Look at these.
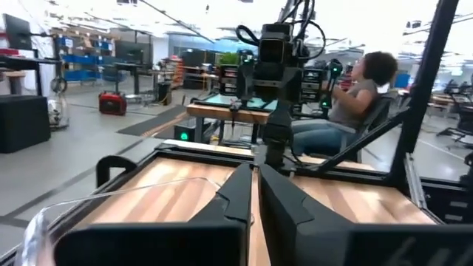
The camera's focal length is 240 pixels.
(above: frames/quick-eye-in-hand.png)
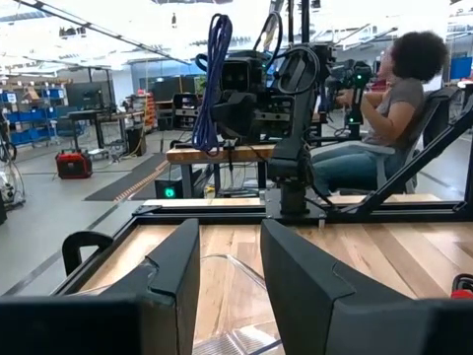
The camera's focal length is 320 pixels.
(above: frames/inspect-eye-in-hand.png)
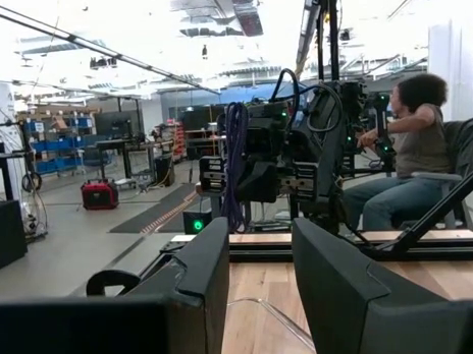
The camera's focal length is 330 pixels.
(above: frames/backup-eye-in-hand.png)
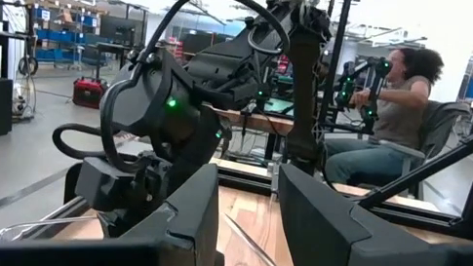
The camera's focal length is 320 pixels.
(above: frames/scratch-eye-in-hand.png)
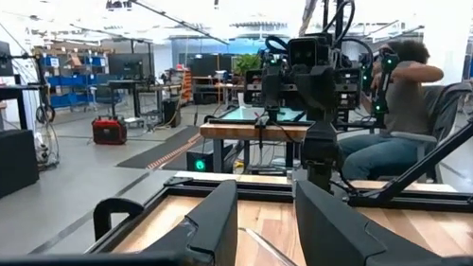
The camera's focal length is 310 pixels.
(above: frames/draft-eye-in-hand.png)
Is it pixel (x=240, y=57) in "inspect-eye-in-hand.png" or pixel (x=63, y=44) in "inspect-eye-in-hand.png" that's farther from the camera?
pixel (x=63, y=44) in "inspect-eye-in-hand.png"
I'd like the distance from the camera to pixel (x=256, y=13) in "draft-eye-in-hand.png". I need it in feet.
18
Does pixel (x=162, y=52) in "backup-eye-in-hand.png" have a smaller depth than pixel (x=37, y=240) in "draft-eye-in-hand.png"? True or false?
false
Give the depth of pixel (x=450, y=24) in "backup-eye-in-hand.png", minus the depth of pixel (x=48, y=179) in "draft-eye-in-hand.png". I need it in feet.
3
